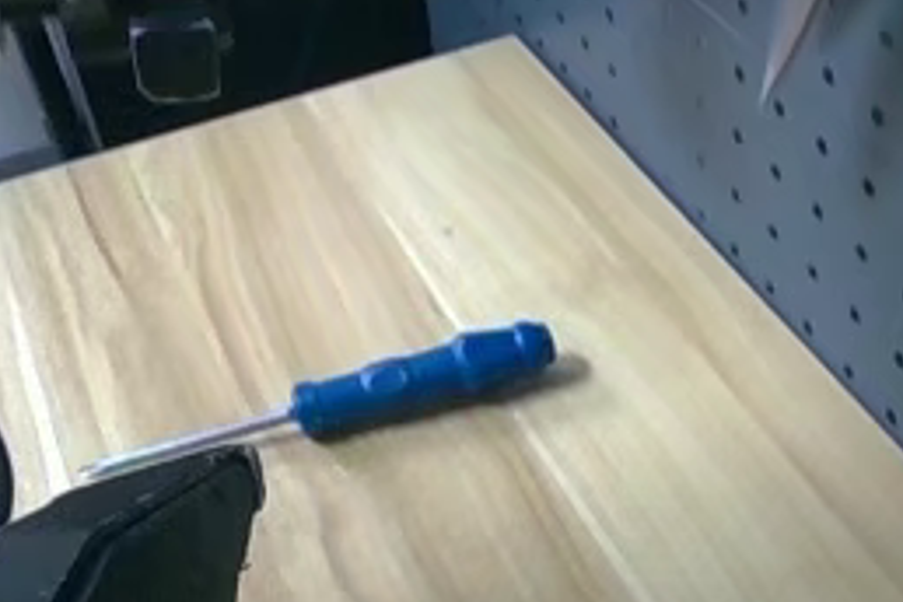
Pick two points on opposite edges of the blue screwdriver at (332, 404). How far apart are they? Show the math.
Actual span ≈ 15.8 cm
Endpoints: (81, 477), (552, 342)
Apparent span = √((552 - 81)² + (477 - 342)²) = 490 px
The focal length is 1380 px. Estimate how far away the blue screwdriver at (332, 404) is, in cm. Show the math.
Depth = focal length · actual span / apparent span = 1380 · 15.8 / 490 = 44.5 cm
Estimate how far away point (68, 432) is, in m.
0.459
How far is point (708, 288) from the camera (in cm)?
49.5
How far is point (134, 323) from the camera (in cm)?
49.9
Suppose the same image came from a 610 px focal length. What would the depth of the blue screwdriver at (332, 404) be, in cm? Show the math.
Depth = focal length · actual span / apparent span = 610 · 15.8 / 490 = 19.7 cm
